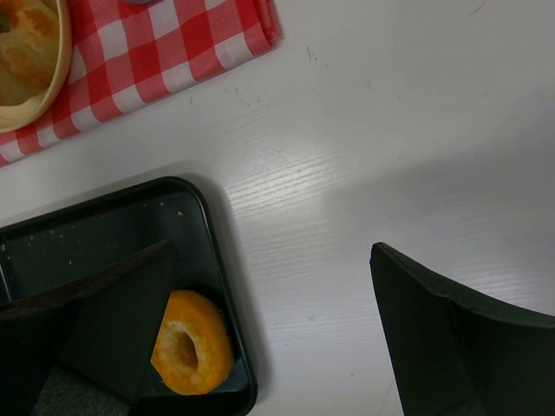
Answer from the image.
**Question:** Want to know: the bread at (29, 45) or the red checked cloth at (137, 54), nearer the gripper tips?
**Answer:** the red checked cloth

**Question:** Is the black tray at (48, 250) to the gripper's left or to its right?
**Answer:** left

